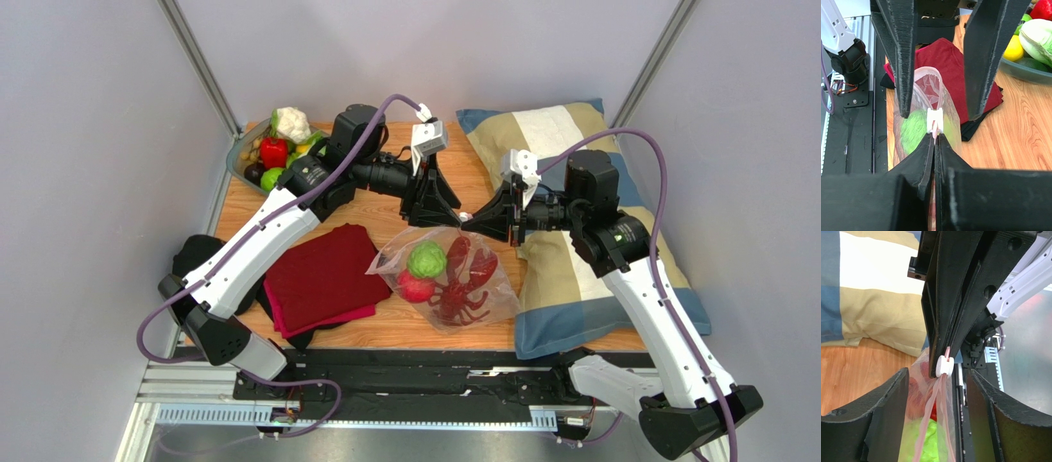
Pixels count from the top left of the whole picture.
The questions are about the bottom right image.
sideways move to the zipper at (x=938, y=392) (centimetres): right 0.1
